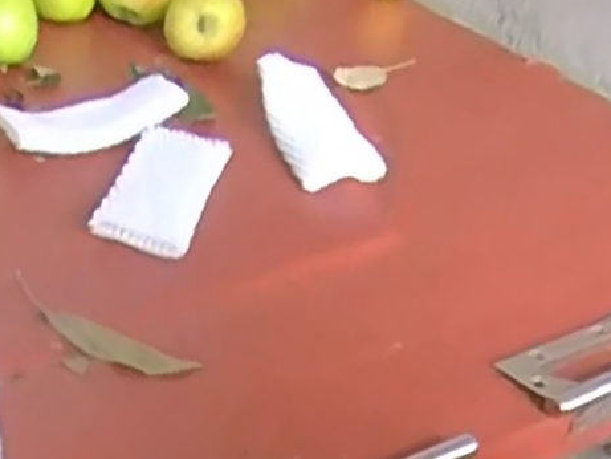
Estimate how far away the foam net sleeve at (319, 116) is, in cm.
66.3
